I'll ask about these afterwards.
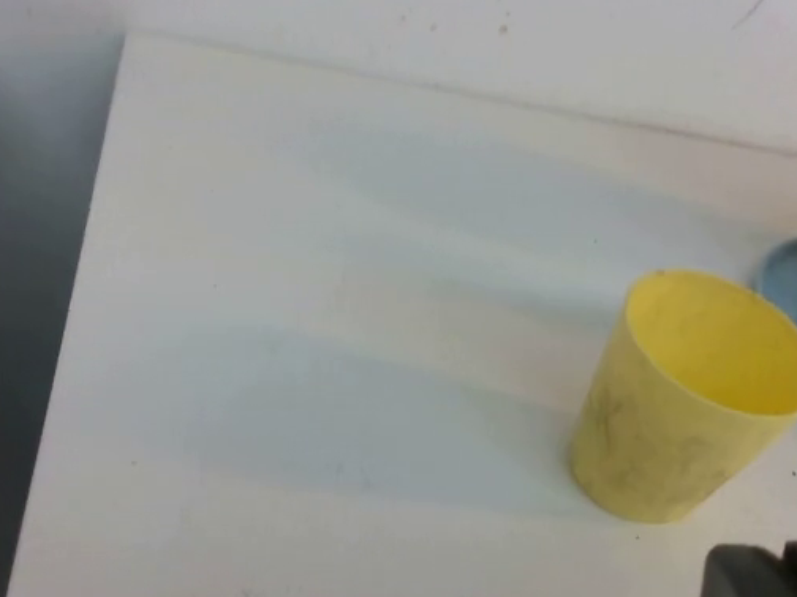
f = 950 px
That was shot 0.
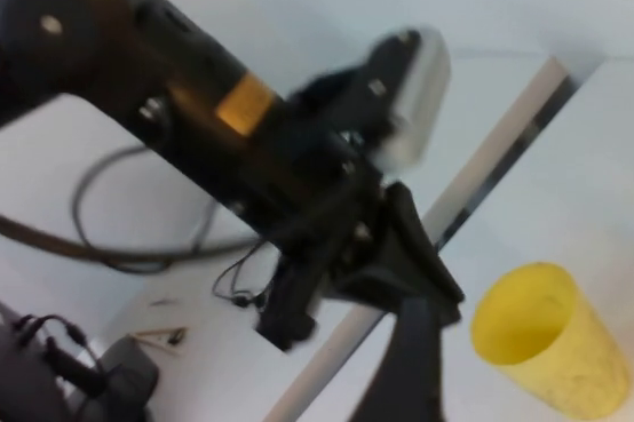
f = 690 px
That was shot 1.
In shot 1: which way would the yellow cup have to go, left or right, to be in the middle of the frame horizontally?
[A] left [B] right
[A] left
